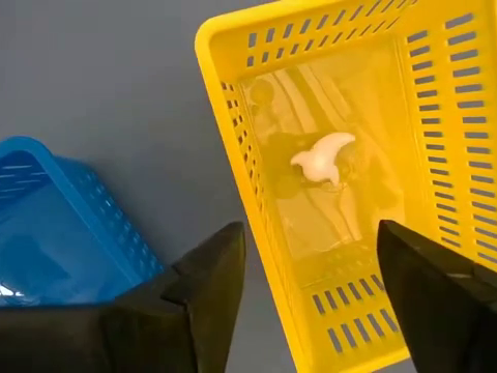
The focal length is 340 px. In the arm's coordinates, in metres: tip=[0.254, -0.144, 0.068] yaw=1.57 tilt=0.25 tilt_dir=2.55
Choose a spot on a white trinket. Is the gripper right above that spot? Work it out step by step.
White trinket: pixel (324, 159)
Spot straight below the gripper: (280, 198)
Gap right in the picture ≈ 0.021 m
Gap up in the picture ≈ 0.022 m
Picture right, in the arm's axes = (cos(yaw), sin(yaw)) = (cos(1.57), sin(1.57)) = (0.001, 1.000)
Picture up, in the arm's axes = (-sin(yaw), cos(yaw)) = (-1.000, 0.001)
Move = gap right × picture right + gap up × picture up = 0.021 × (0.001, 1.000) + 0.022 × (-1.000, 0.001) = (-0.022, 0.021) m
New position = tip + move = (0.254, -0.144) + (-0.022, 0.021) = (0.232, -0.123) m
Length of the move = √((-0.022)² + 0.021²) = 0.030 m
Lined up (within 0.02 m)? 0.030 ≥ 0.02, so no
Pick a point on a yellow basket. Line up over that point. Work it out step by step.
Yellow basket: pixel (363, 146)
Spot straight below the gripper: (280, 198)
Gap right in the picture ≈ 0.046 m
Gap up in the picture ≈ 0.027 m
Picture right, in the arm's axes = (cos(yaw), sin(yaw)) = (cos(1.57), sin(1.57)) = (0.001, 1.000)
Picture up, in the arm's axes = (-sin(yaw), cos(yaw)) = (-1.000, 0.001)
Move = gap right × picture right + gap up × picture up = 0.046 × (0.001, 1.000) + 0.027 × (-1.000, 0.001) = (-0.027, 0.046) m
New position = tip + move = (0.254, -0.144) + (-0.027, 0.046) = (0.227, -0.098) m
Length of the move = √((-0.027)² + 0.046²) = 0.053 m
Lined up to begin with (within 0.02 m)? 0.053 ≥ 0.02, so no
